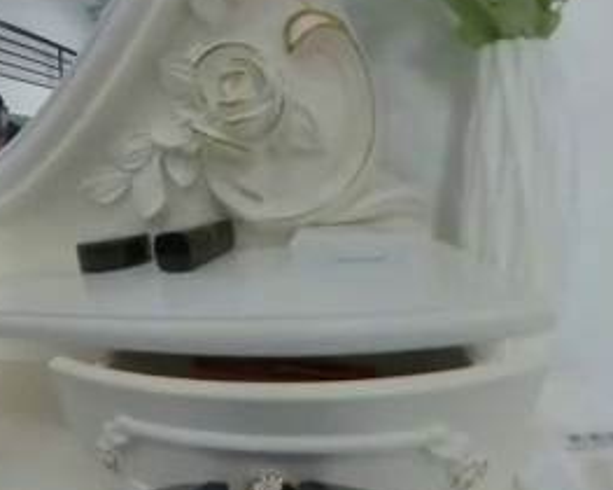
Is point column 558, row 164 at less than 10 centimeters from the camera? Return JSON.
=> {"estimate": false}
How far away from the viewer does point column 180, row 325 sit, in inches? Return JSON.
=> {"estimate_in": 4.2}
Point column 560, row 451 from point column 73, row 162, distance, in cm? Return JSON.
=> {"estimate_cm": 35.0}
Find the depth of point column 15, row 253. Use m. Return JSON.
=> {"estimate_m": 0.247}
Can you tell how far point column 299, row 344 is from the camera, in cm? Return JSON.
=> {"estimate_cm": 10.1}
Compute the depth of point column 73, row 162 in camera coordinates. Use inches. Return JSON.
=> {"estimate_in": 8.9}
